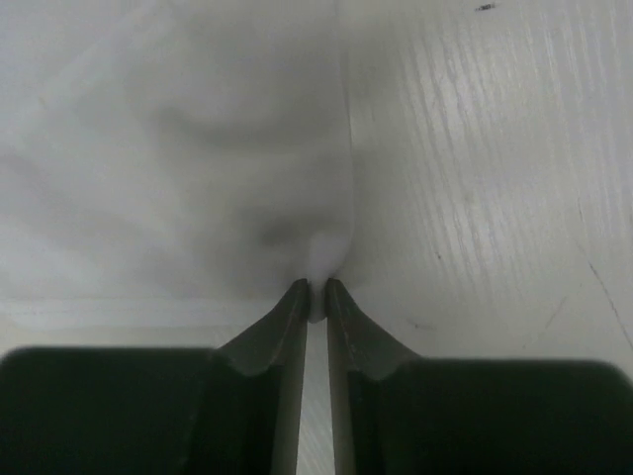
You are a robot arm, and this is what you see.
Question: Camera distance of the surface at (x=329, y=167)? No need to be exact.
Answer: From the viewpoint of this photo, the surface at (x=329, y=167) is 14 cm away.

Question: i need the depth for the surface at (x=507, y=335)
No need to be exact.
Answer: The range from the camera to the surface at (x=507, y=335) is 15 cm.

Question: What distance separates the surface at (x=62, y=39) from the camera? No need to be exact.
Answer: The estimated depth of the surface at (x=62, y=39) from the camera is 13 cm.

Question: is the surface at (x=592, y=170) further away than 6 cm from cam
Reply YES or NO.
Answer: YES

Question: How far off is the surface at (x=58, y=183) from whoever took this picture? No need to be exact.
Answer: The depth of the surface at (x=58, y=183) is 15 cm.

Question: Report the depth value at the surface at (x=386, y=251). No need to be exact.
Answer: The surface at (x=386, y=251) has a depth from the camera of 14 cm.

